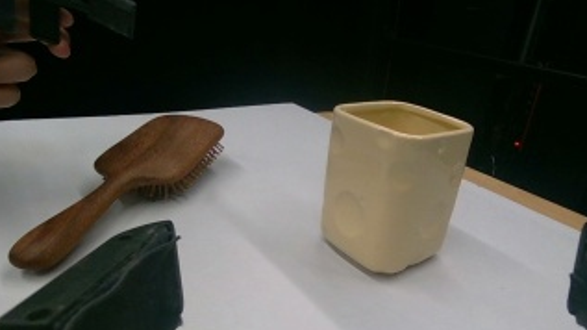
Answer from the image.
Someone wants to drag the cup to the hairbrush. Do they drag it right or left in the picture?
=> left
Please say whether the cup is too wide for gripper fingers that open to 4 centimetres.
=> Yep.
